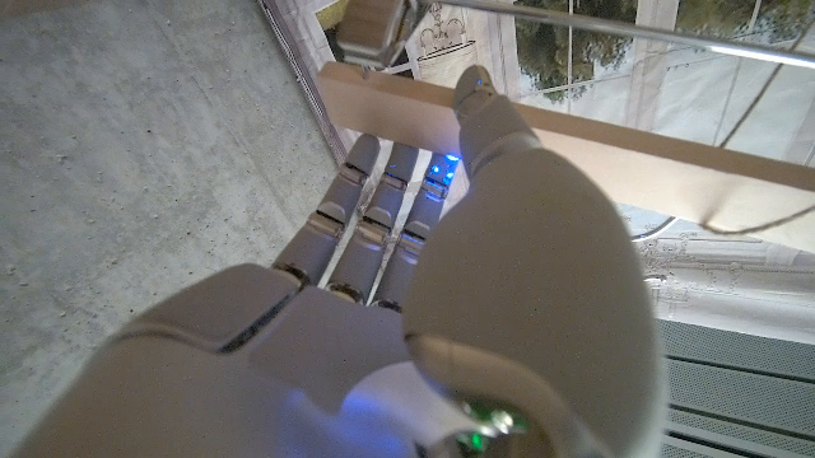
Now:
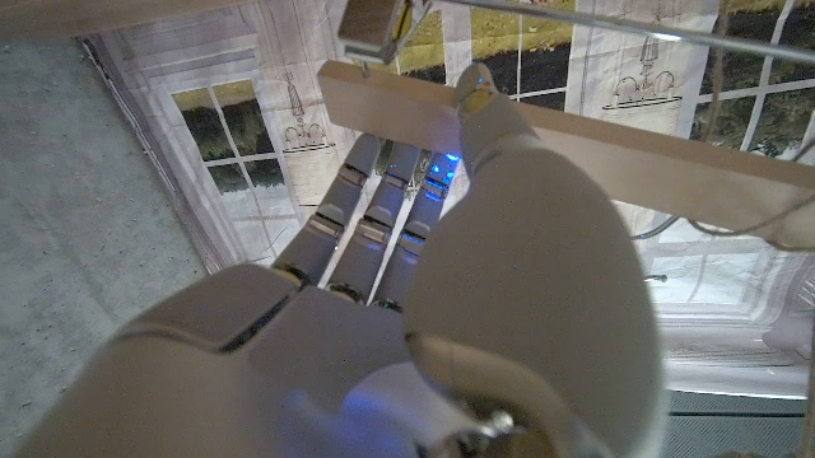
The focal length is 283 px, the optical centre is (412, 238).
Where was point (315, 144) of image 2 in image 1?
[452, 45]
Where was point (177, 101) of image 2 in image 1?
[320, 19]
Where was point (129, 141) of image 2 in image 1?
[285, 71]
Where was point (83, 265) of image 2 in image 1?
[270, 182]
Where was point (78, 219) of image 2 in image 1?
[262, 144]
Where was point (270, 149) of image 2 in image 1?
[405, 59]
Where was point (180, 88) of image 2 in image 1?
[322, 5]
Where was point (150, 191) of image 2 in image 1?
[303, 117]
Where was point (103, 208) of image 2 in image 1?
[276, 134]
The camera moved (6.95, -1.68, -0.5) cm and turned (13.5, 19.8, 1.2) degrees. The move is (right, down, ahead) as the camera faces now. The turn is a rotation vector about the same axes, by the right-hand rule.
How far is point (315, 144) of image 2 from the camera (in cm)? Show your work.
Same point in image 1: (452, 45)
Lens distortion: small, but non-square pixels can throw off triangulation
Depth ≈ 53.8 cm
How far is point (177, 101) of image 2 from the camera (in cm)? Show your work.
Same point in image 1: (320, 19)
Lens distortion: small, but non-square pixels can throw off triangulation
Depth ≈ 53.0 cm
